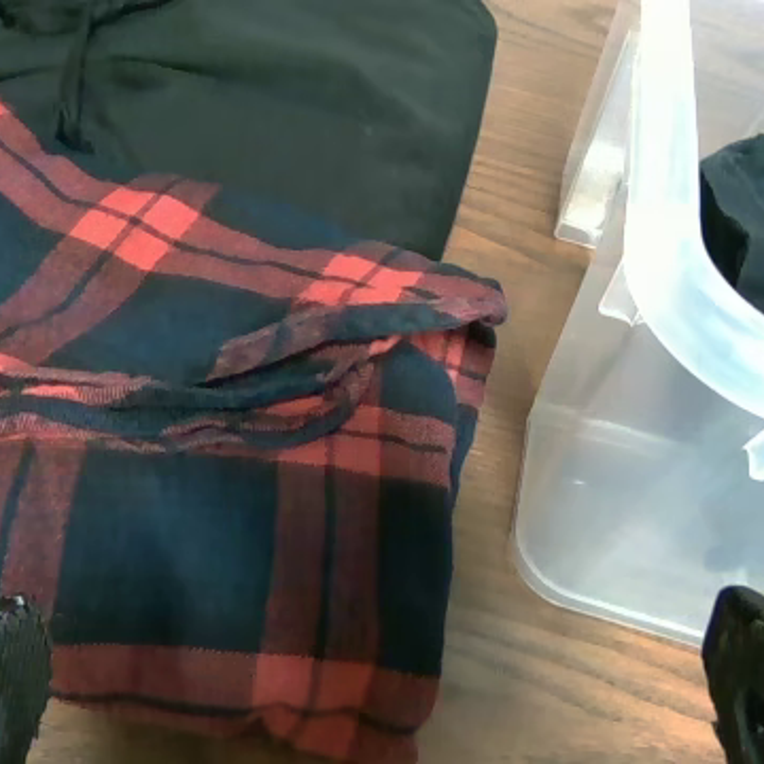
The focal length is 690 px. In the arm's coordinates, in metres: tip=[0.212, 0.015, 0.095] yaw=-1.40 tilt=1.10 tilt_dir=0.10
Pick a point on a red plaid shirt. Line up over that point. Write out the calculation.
Red plaid shirt: pixel (105, 425)
Spot straight below the gripper: (301, 741)
Error right in the image ~ -0.057 m
Error up in the image ~ 0.069 m
Image right, in the arm's axes = (cos(yaw), sin(yaw)) = (cos(-1.40), sin(-1.40)) = (0.170, -0.985)
Image up, in the arm's axes = (-sin(yaw), cos(yaw)) = (0.985, 0.170)
Move = error right * image right + error up * image up = -0.057 * (0.170, -0.985) + 0.069 * (0.985, 0.170) = (0.058, 0.068) m
Target = tip + move = (0.212, 0.015) + (0.058, 0.068) = (0.270, 0.083) m
Length of the move = sqrt(0.058**2 + 0.068**2) = 0.089 m
Lined up to begin with (within 0.02 m)? 0.089 >= 0.02, so no
